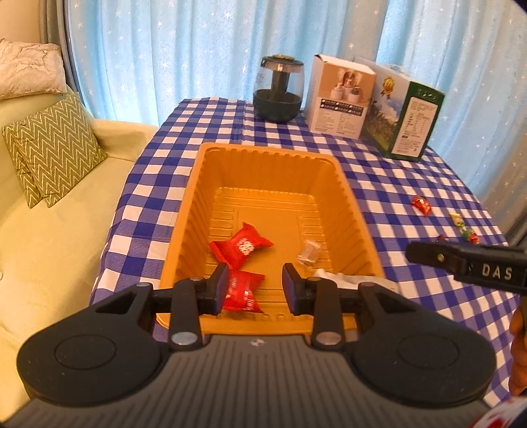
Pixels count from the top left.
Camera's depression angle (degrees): 45
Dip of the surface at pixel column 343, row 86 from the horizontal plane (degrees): 88
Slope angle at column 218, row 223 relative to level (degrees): 2
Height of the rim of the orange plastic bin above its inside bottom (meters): 0.062
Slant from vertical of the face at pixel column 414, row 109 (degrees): 1
